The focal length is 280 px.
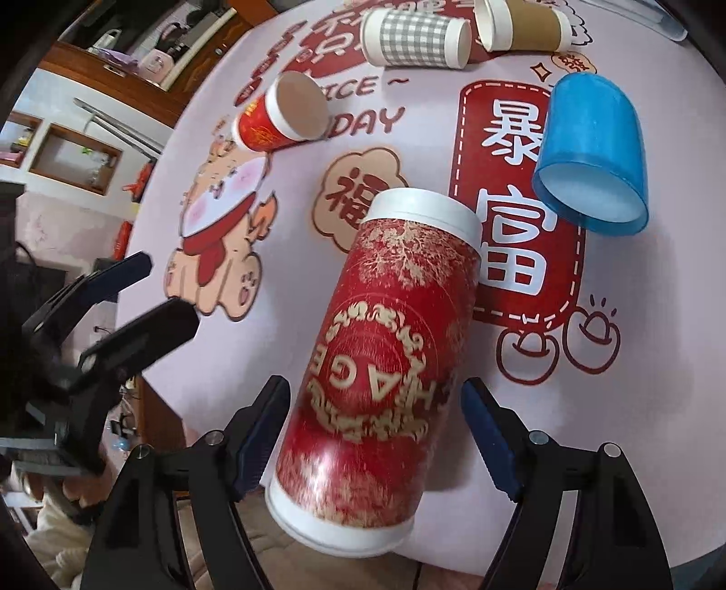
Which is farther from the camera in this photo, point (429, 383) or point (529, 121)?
point (529, 121)

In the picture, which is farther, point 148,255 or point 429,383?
point 148,255

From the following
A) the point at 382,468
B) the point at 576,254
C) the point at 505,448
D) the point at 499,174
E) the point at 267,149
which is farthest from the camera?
the point at 267,149

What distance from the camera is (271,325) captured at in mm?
219

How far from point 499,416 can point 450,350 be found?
1.41 inches

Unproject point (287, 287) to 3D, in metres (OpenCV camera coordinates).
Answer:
(-0.070, -0.019, 0.216)

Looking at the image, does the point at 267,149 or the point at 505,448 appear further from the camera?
the point at 267,149

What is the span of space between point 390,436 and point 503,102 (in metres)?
0.248

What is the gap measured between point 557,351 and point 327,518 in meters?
0.150

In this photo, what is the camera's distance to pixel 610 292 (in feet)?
0.420

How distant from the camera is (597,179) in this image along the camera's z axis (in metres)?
0.096

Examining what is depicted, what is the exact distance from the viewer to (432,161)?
180 mm

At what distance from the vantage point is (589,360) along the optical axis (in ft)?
0.429

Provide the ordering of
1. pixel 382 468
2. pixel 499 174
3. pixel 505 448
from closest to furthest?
pixel 505 448
pixel 382 468
pixel 499 174

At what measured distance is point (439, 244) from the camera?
0.112 metres

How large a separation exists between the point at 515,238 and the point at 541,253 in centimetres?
1.9

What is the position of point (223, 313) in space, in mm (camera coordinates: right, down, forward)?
(-150, 2, 246)

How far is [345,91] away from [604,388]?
34.0 cm

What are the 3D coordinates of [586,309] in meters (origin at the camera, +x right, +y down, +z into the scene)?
(0.129, -0.001, 0.134)

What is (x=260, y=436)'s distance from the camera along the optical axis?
0.271ft

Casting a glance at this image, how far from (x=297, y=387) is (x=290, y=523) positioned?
121mm

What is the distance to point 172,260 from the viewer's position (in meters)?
0.306

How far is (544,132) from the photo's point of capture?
0.116m
